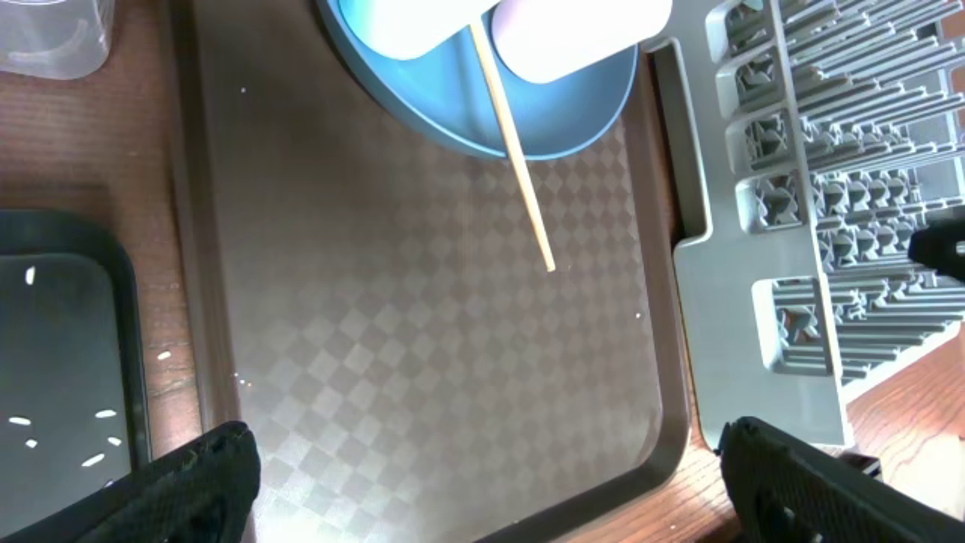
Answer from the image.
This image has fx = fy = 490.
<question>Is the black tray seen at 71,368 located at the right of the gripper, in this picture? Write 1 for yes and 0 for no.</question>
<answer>0</answer>
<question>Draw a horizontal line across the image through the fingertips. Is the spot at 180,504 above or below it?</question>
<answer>The spot at 180,504 appears below the fingertips in the image.</answer>
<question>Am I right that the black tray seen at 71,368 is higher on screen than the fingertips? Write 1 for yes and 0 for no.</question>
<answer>1.</answer>
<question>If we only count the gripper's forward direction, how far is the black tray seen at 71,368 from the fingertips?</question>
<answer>The black tray seen at 71,368: 3.1 inches.</answer>
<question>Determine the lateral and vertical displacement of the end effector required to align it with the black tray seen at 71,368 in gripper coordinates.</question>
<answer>Shift 6.2 inches left and 1.7 inches down.</answer>
